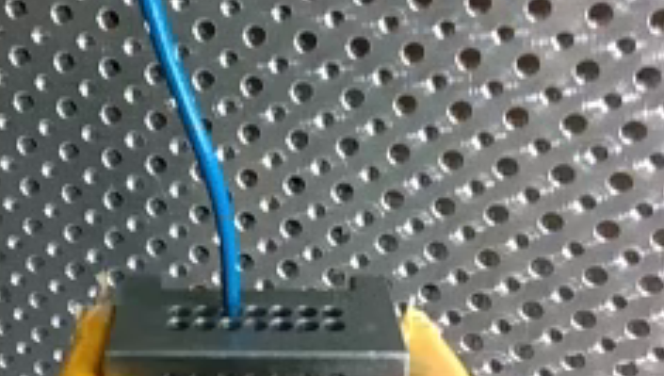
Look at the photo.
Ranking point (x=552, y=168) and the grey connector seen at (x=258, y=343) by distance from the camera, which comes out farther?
Point (x=552, y=168)
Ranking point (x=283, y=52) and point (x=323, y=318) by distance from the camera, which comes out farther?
Point (x=283, y=52)
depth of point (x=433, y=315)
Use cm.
36 centimetres
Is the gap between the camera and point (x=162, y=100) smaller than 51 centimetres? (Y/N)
Y
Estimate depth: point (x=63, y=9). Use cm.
34 centimetres
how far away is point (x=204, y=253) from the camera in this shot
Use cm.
37 centimetres
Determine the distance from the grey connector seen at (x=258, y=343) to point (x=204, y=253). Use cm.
26 centimetres
